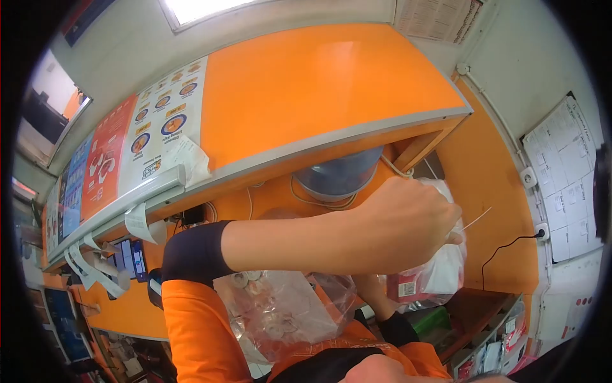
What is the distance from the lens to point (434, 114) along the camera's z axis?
0.867 ft

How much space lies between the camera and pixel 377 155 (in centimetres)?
36.0

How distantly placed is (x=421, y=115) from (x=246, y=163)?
0.904ft

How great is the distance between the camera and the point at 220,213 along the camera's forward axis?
22.89 inches

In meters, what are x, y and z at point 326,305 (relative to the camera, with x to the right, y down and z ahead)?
(0.027, 0.188, 0.285)

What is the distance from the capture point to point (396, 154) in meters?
0.641

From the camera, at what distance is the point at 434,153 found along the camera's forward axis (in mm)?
1044

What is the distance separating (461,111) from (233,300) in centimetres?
55.2

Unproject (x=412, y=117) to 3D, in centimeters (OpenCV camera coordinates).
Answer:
(15.8, -11.7, 25.8)

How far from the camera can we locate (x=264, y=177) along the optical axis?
28.7 centimetres

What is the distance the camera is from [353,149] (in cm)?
29.5

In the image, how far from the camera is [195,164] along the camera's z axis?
0.236 meters

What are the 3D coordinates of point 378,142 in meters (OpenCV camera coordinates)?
(0.111, -0.082, 0.295)

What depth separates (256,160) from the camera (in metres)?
0.243

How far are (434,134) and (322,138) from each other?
30.0 centimetres
